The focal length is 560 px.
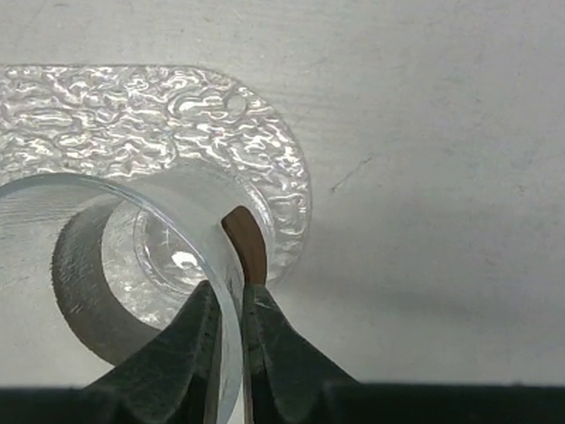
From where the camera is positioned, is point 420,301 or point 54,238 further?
point 420,301

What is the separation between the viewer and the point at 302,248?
0.790 ft

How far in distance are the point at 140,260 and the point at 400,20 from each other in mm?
146

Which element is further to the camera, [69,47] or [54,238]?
[69,47]

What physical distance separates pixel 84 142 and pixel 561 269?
8.29 inches

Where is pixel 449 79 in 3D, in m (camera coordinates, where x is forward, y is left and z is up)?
(0.234, -0.068, 0.054)

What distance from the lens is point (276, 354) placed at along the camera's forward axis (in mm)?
93

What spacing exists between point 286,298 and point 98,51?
0.137m

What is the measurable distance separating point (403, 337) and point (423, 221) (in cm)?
5.0

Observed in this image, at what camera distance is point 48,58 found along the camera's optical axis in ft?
0.802

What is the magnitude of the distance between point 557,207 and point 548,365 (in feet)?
0.215

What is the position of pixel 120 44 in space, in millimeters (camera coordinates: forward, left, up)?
(242, 71, 74)

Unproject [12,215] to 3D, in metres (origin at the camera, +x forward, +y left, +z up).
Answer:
(0.147, 0.074, -0.001)

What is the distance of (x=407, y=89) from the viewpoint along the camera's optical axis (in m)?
0.235

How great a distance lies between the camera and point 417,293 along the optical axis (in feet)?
0.782

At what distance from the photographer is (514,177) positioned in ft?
0.768

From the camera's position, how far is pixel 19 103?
246 mm

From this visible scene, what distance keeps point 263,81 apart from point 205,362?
0.168m

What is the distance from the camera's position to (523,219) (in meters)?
0.235

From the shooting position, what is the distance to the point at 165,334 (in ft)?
0.334

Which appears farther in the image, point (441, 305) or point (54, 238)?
point (441, 305)
